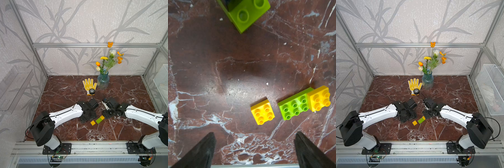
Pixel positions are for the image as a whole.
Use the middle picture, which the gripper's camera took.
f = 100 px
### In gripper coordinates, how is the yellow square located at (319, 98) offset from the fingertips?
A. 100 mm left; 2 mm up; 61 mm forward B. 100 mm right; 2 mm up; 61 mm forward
B. 100 mm right; 2 mm up; 61 mm forward

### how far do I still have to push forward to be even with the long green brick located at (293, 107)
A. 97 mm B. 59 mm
B. 59 mm

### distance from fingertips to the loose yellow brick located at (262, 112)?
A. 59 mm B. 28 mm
A. 59 mm

